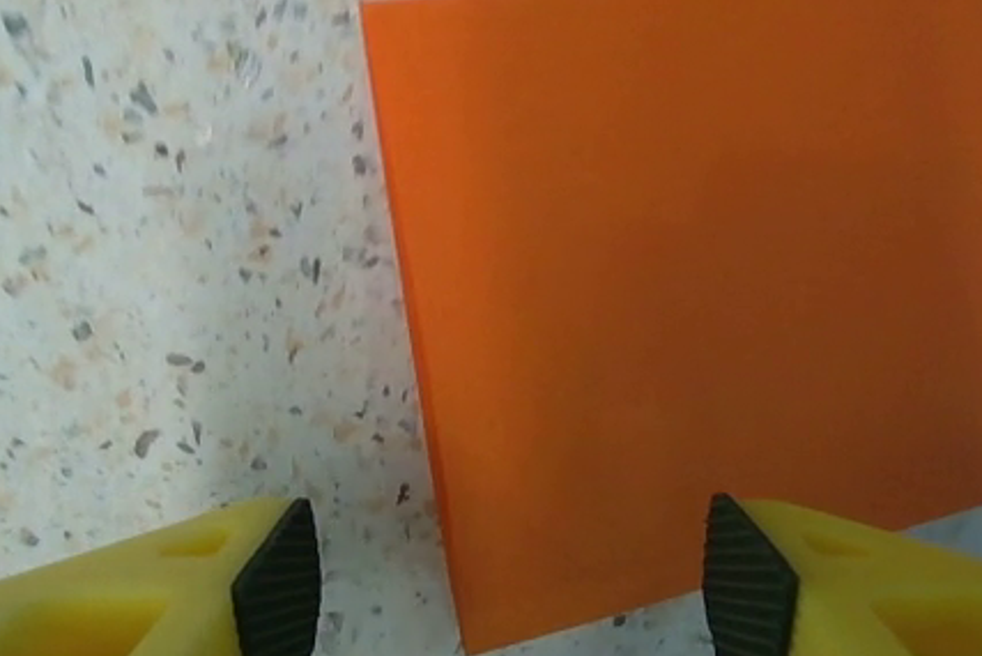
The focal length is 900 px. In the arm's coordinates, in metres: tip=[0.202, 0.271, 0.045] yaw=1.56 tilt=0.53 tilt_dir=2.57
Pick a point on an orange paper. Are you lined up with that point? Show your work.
Orange paper: pixel (856, 238)
Going straight down, the gripper lands at: (433, 443)
Gap right in the picture ≈ 0.072 m
Gap up in the picture ≈ 0.028 m
Picture right, in the arm's axes = (cos(yaw), sin(yaw)) = (cos(1.56), sin(1.56)) = (0.011, 1.000)
Picture up, in the arm's axes = (-sin(yaw), cos(yaw)) = (-1.000, 0.011)
Move = gap right · picture right + gap up · picture up = 0.072 · (0.011, 1.000) + 0.028 · (-1.000, 0.011) = (-0.027, 0.072) m
Goal = tip + move = (0.202, 0.271) + (-0.027, 0.072) = (0.175, 0.343) m
Length of the move = √((-0.027)² + 0.072²) = 0.077 m
Lined up (within 0.02 m)? 0.077 ≥ 0.02, so no
